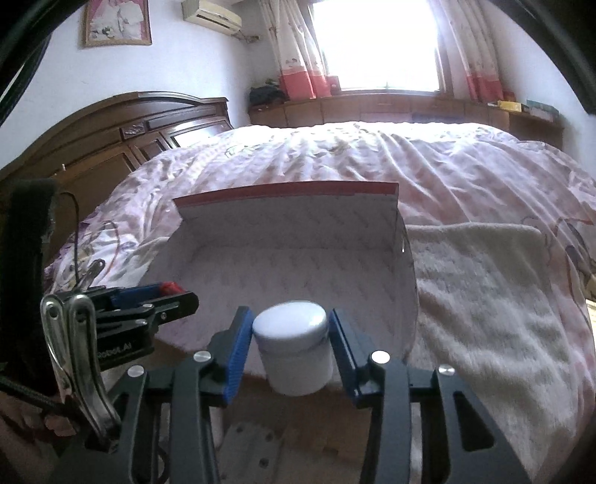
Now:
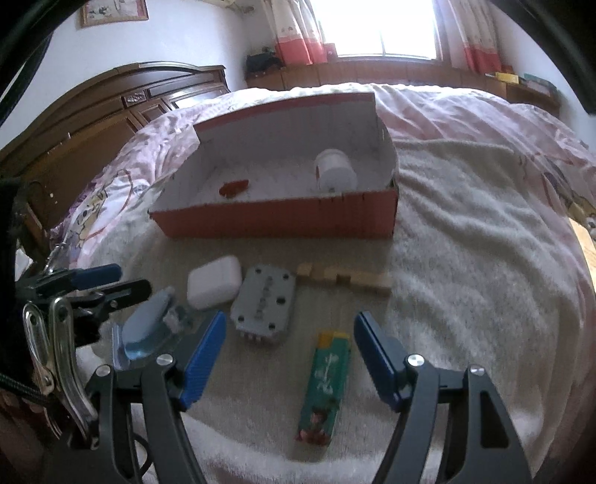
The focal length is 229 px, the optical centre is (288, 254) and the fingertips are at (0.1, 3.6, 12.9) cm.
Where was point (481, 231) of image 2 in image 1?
[496, 373]
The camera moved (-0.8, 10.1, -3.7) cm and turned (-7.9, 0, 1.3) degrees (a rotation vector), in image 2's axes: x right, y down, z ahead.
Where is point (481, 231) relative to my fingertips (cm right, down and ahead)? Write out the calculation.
In image 1: (496, 373)
Lens distortion: too large to triangulate
Estimated depth ≈ 16.3 cm
Right of the camera ≈ 18.8 cm
Down from the camera ≈ -2.3 cm
From the fingertips = (right, down, depth) − fingertips = (18.8, -2.3, 16.3) − (0.1, 3.6, 12.9) = (18.7, -5.9, 3.4) cm
Would closing now pinch that exact spot? no
